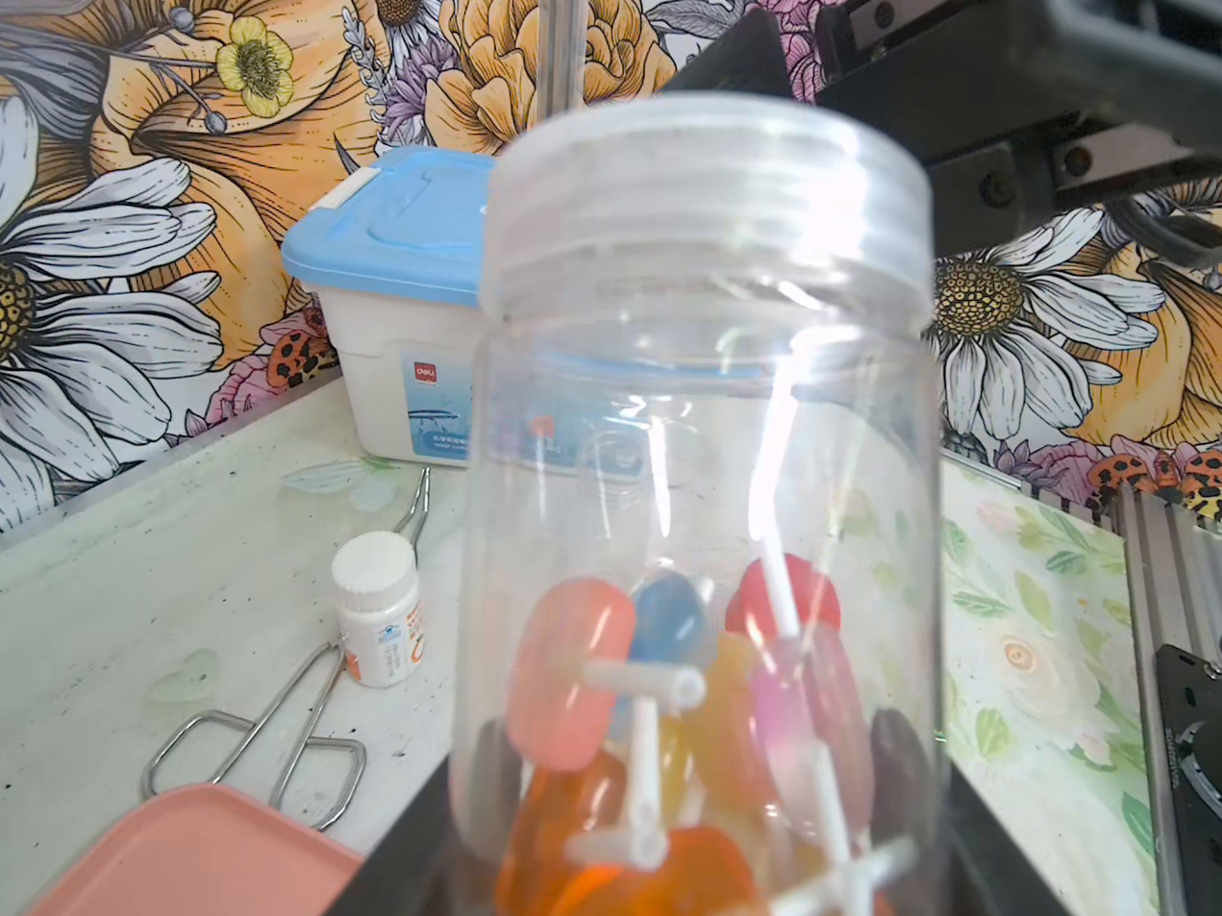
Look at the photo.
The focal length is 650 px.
Input: If you convert top-origin pixel y to y-up coordinates using y' = height - y, which has the larger y', the translucent lid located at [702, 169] or the small white bottle located at [375, 561]? Return JSON.
Output: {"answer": "the translucent lid"}
Input: A point further along the ray from the small white bottle located at [375, 561] past the translucent lid lies on which side of the translucent lid, right or left? Return JSON.
Output: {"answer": "right"}
Input: If a cord tied at the lens exactly reached the small white bottle located at [375, 561], would it be too short for the jar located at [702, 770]? Return JSON.
Output: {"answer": "no"}
Input: If a detector's box for the small white bottle located at [375, 561] landed squarely on the jar, is the box displaced to the left or right of where it belongs? Return JSON.
Output: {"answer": "right"}
Input: Plotting raw top-origin pixel (x, y) centers on a standard y-up chart, which point sits nearer the chart's bottom, the small white bottle located at [375, 561] or the translucent lid? Return JSON.
Output: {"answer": "the translucent lid"}
